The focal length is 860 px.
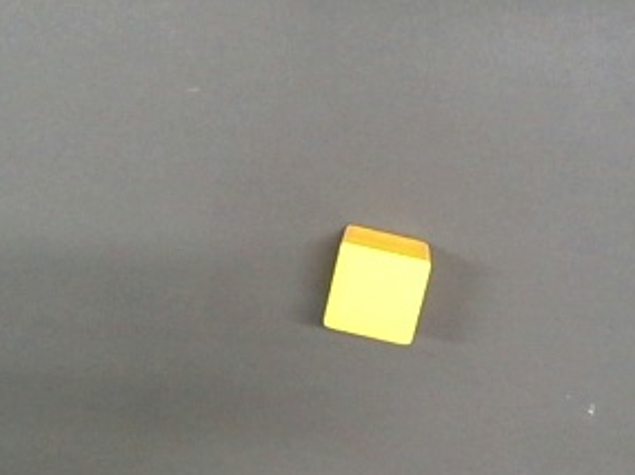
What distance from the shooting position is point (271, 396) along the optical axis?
0.54 m

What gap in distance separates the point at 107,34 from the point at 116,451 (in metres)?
0.26

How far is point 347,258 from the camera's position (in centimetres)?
46.5

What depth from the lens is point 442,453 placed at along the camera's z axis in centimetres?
54.2

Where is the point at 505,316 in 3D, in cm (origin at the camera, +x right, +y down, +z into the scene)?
(11.5, 4.9, 52.0)

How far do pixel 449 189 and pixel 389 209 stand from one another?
0.04 meters

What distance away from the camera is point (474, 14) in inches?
19.11

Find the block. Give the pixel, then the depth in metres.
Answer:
[378, 285], 0.468 metres

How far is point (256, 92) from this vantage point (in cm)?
50.4

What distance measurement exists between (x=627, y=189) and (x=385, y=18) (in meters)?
0.17

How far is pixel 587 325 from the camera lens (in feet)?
1.69

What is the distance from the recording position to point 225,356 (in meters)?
0.54

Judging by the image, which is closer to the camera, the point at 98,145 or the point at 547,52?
the point at 547,52

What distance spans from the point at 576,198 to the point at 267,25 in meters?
0.20

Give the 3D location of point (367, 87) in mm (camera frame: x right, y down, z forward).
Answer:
(29, -86, 499)

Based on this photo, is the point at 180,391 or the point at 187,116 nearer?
the point at 187,116

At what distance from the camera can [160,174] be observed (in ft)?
1.70

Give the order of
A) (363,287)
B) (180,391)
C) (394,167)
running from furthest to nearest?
1. (180,391)
2. (394,167)
3. (363,287)
